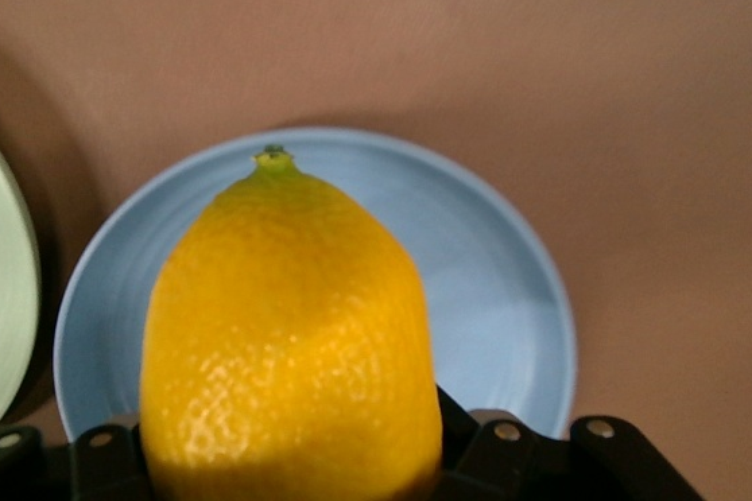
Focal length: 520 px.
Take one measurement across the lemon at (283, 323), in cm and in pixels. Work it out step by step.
Physical span ≈ 5.2 cm
Endpoints: (146, 323), (426, 323)
Apparent span = 426 − 146 = 280 px
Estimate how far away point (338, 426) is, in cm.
8.1
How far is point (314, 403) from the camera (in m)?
0.08
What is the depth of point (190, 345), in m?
0.09
